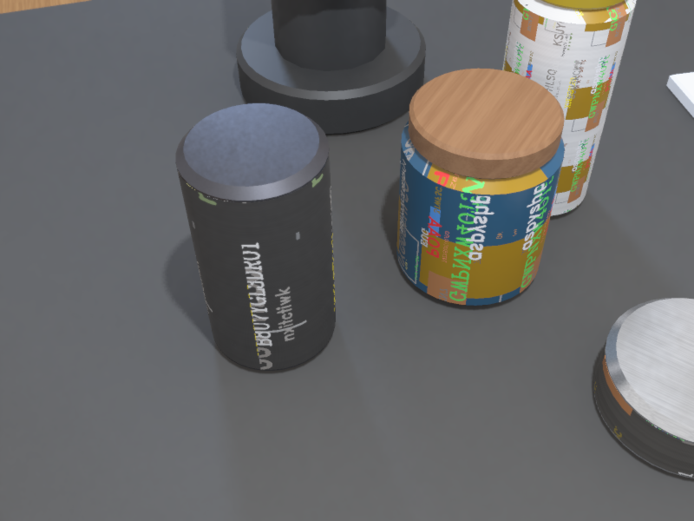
[request] How much farther from the camera is pixel 99,182 than the jar near 477,184? Report lengths in m.
[reply] 0.141
[request] How far from the camera would you say pixel 598,440 is? Report lengths in m.
[reply] 0.375
[request] Depth reading at the can near 262,232? Report lengths in m.
[reply] 0.333
[request] Determine whether pixel 630,32 or pixel 94,454 is closer to the camera.
[reply] pixel 94,454
[request] Tell me the distance from the camera to pixel 681,323. Report lengths in m.
[reply] 0.379
[request] How far is pixel 589,7 from where the picture was taken? Report lengths in m.
[reply] 0.382
[request] In this picture, how far from the camera is pixel 572,133? Report lengths in m.
[reply] 0.433
[request] How much is the distance from the jar near 477,184 to the can near 262,232? Report lengths in m.
[reply] 0.106
